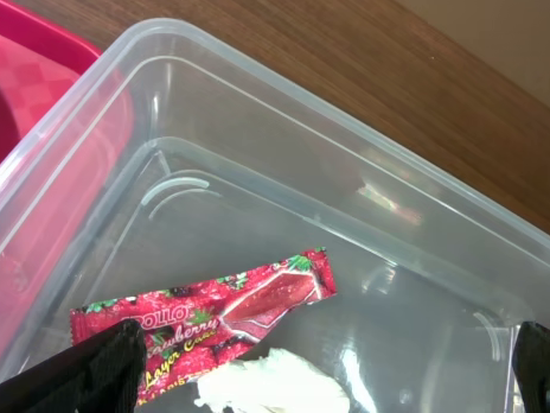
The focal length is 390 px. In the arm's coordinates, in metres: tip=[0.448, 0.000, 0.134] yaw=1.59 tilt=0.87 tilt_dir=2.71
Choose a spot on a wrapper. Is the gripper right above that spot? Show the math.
Wrapper: at (210, 300)
Spot straight below the gripper: (225, 332)
Error right in the image ≈ -0.008 m
Error up in the image ≈ 0.015 m
Image right, in the arm's axes = (cos(yaw), sin(yaw)) = (cos(1.59), sin(1.59)) = (-0.019, 1.000)
Image up, in the arm's axes = (-sin(yaw), cos(yaw)) = (-1.000, -0.019)
Move = error right · image right + error up · image up = -0.008 · (-0.019, 1.000) + 0.015 · (-1.000, -0.019) = (-0.015, -0.008) m
Target = tip + move = (0.448, 0.000) + (-0.015, -0.008) = (0.433, -0.008) m
Length of the move = √((-0.015)² + (-0.008)²) = 0.017 m
Lined up (within 0.02 m)? 0.017 < 0.02, so yes
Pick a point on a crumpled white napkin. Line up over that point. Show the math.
Crumpled white napkin: at (269, 383)
Spot straight below the gripper: (225, 332)
Error right in the image ≈ 0.024 m
Error up in the image ≈ -0.024 m
Image right, in the arm's axes = (cos(yaw), sin(yaw)) = (cos(1.59), sin(1.59)) = (-0.019, 1.000)
Image up, in the arm's axes = (-sin(yaw), cos(yaw)) = (-1.000, -0.019)
Move = error right · image right + error up · image up = 0.024 · (-0.019, 1.000) + (-0.024) · (-1.000, -0.019) = (0.024, 0.024) m
Target = tip + move = (0.448, 0.000) + (0.024, 0.024) = (0.472, 0.024) m
Length of the move = √(0.024² + 0.024²) = 0.034 m
Lined up before the move (within 0.02 m)? 0.034 ≥ 0.02, so no
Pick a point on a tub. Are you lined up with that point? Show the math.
Tub: at (429, 189)
Spot straight below the gripper: (225, 332)
Error right in the image ≈ 0.077 m
Error up in the image ≈ 0.067 m
Image right, in the arm's axes = (cos(yaw), sin(yaw)) = (cos(1.59), sin(1.59)) = (-0.019, 1.000)
Image up, in the arm's axes = (-sin(yaw), cos(yaw)) = (-1.000, -0.019)
Move = error right · image right + error up · image up = 0.077 · (-0.019, 1.000) + 0.067 · (-1.000, -0.019) = (-0.068, 0.076) m
Target = tip + move = (0.448, 0.000) + (-0.068, 0.076) = (0.380, 0.076) m
Length of the move = √((-0.068)² + 0.076²) = 0.102 m
Lined up (within 0.02 m)? 0.102 ≥ 0.02, so no
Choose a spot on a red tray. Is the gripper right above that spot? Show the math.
Red tray: at (25, 68)
Spot straight below the gripper: (225, 332)
Error right in the image ≈ -0.115 m
Error up in the image ≈ 0.134 m
Image right, in the arm's axes = (cos(yaw), sin(yaw)) = (cos(1.59), sin(1.59)) = (-0.019, 1.000)
Image up, in the arm's axes = (-sin(yaw), cos(yaw)) = (-1.000, -0.019)
Move = error right · image right + error up · image up = -0.115 · (-0.019, 1.000) + 0.134 · (-1.000, -0.019) = (-0.132, -0.118) m
Target = tip + move = (0.448, 0.000) + (-0.132, -0.118) = (0.316, -0.118) m
Length of the move = √((-0.132)² + (-0.118)²) = 0.177 m
Lined up (within 0.02 m)? 0.177 ≥ 0.02, so no
